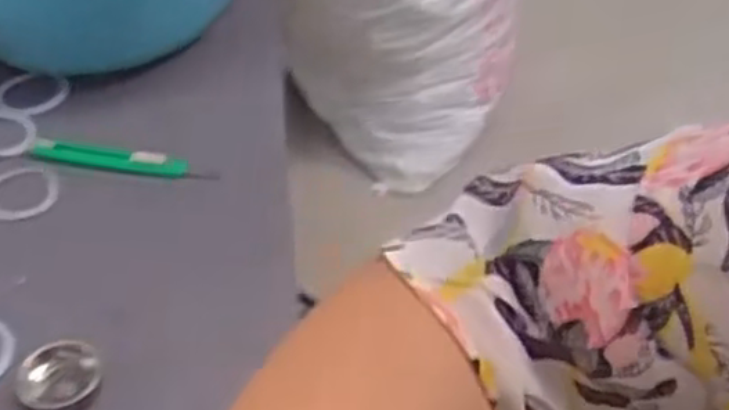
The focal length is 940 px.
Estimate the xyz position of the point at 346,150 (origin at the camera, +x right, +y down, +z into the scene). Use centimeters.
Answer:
(-3.3, -9.6, 167.2)

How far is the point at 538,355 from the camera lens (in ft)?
0.986

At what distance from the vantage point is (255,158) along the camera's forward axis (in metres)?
1.571

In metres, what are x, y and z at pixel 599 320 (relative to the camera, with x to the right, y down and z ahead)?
(0.069, 0.034, 0.284)

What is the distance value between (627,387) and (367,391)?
81mm

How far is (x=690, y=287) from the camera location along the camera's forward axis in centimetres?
27.1

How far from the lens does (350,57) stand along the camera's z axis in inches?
62.27

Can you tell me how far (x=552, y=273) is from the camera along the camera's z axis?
0.293m

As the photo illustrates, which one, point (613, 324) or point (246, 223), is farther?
point (246, 223)

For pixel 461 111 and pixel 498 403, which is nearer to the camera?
pixel 498 403

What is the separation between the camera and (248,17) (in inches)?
56.35

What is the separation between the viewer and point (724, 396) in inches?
11.32

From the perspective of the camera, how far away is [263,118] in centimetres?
154.9

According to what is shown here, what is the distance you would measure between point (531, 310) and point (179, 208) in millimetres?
407

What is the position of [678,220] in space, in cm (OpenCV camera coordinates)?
(8.9, 0.5, 27.7)

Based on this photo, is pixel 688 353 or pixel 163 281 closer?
pixel 688 353

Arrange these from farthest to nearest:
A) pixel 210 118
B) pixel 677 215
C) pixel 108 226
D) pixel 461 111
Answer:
pixel 461 111
pixel 210 118
pixel 108 226
pixel 677 215

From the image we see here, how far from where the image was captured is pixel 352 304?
28.7 centimetres

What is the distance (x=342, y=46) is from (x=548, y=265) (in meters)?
1.301

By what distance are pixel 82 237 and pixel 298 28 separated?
91.0 centimetres

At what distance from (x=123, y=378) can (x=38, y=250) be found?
14.5 centimetres

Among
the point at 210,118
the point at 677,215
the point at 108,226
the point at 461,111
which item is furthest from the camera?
the point at 461,111

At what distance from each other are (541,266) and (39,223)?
0.436m
